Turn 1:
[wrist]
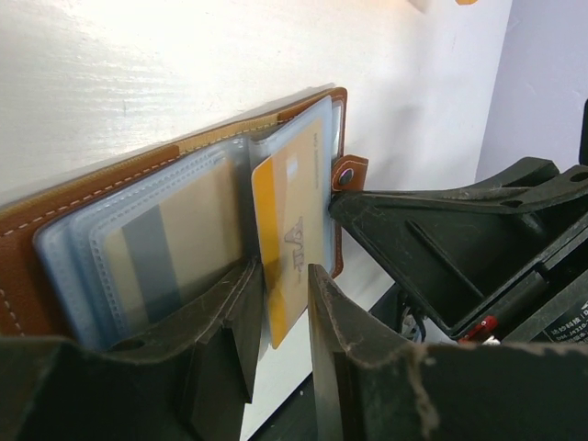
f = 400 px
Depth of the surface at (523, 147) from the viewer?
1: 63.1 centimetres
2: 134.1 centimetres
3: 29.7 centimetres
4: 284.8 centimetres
1
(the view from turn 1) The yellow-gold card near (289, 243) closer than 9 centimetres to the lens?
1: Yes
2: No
2
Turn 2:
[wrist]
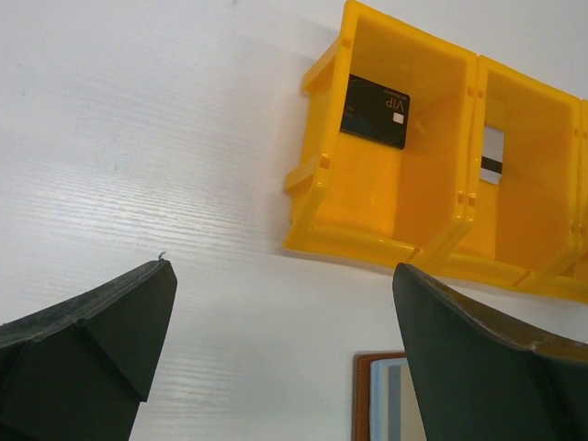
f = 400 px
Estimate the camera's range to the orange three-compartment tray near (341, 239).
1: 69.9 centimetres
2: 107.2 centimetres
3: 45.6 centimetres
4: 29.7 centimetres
4
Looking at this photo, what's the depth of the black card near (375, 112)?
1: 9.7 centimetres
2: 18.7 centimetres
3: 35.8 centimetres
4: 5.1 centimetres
3
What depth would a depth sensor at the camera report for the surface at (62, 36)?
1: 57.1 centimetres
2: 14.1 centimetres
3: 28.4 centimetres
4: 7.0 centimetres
3
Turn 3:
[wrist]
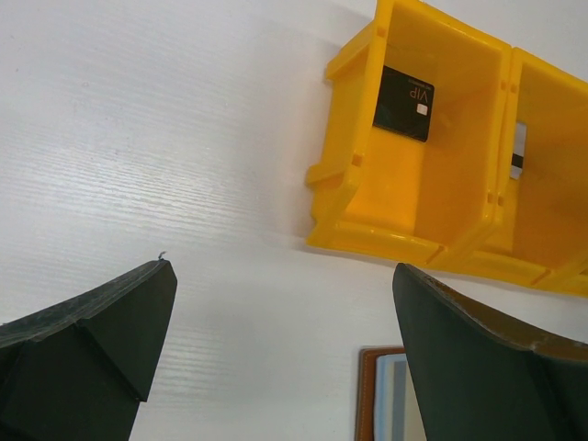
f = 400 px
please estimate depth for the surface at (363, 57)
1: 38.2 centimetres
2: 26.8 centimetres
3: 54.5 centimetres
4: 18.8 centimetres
2
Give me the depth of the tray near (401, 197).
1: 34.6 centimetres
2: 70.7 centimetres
1
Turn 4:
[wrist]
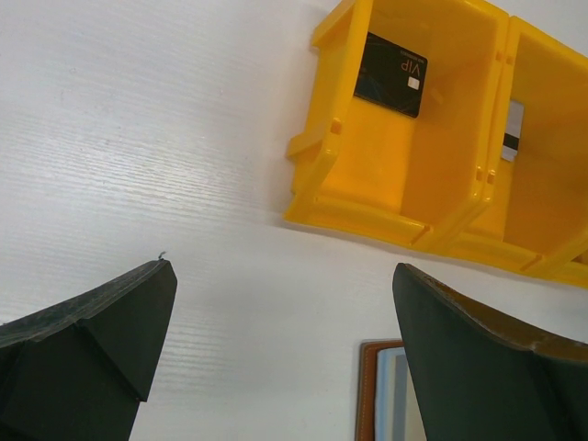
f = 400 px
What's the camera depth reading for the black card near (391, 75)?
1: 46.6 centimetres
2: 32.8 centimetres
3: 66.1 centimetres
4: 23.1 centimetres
2
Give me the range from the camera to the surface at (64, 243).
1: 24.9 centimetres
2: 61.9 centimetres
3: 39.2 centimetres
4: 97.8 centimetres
1
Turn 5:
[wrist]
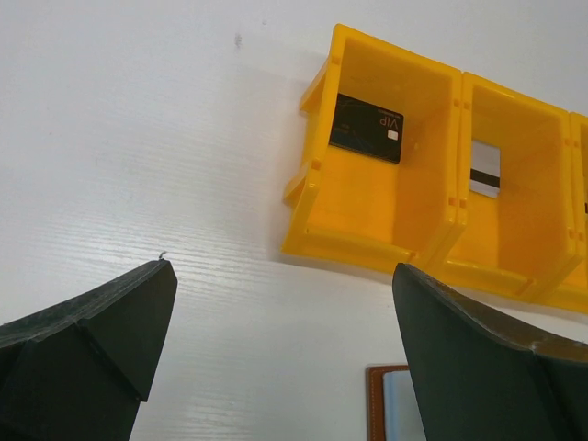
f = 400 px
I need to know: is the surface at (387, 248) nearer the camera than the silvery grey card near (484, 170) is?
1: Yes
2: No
1
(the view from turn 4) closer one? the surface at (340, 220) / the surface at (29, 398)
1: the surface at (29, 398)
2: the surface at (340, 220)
1
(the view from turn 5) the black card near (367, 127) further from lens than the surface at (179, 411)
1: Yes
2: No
1
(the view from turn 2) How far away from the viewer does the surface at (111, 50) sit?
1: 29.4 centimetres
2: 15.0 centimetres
1
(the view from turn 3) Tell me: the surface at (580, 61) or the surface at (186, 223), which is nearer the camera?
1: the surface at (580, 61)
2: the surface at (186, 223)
2
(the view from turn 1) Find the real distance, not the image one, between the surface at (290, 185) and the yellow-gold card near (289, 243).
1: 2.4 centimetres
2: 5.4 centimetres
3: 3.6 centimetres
1
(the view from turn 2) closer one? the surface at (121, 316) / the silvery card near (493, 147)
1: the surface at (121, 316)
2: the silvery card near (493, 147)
1
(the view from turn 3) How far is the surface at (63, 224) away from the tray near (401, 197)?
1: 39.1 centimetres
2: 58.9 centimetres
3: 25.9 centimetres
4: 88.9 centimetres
3
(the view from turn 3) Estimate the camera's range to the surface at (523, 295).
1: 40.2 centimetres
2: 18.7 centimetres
1
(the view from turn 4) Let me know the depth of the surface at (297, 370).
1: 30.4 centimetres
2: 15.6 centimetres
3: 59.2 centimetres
1
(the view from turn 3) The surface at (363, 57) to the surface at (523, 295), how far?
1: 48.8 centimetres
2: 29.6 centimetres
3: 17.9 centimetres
2
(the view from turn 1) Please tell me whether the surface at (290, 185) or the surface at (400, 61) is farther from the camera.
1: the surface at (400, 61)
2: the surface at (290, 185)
1
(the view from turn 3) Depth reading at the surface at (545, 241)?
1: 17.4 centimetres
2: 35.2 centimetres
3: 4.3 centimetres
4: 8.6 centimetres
2
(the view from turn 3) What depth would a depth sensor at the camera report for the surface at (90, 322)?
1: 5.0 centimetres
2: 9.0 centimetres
2
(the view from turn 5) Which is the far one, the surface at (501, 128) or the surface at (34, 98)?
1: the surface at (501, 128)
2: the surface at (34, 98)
1
